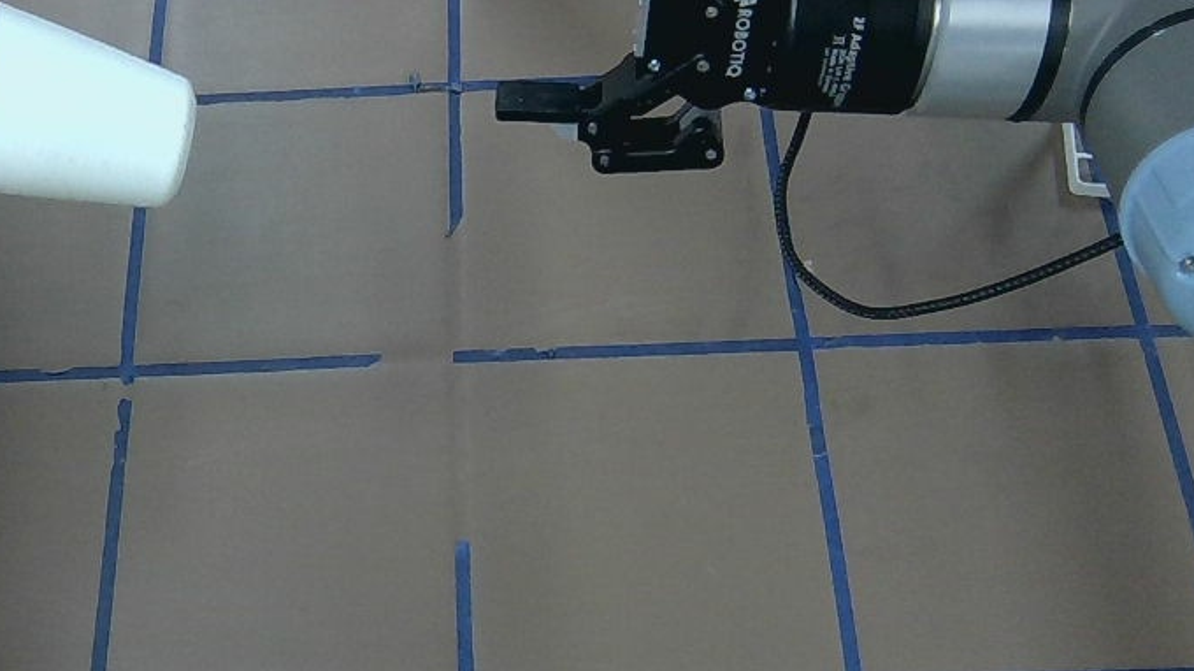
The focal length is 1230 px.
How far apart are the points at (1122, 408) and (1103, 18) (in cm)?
46.3
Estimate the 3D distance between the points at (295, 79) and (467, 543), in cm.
41.3
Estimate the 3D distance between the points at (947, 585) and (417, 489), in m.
0.354
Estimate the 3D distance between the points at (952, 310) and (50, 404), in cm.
64.7
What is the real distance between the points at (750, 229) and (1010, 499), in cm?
26.1
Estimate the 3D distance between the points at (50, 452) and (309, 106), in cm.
34.2
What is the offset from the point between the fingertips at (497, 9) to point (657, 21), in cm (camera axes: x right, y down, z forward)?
6.5, 1.0, -1.6
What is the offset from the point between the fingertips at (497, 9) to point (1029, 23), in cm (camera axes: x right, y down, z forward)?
20.1, 2.2, -5.5
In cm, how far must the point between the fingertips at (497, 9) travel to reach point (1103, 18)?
23.5
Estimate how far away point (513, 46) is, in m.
0.995
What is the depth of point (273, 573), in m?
0.828
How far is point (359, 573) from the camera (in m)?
0.825
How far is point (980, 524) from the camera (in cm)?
81.3
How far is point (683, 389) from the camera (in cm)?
86.5
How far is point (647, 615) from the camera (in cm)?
80.1
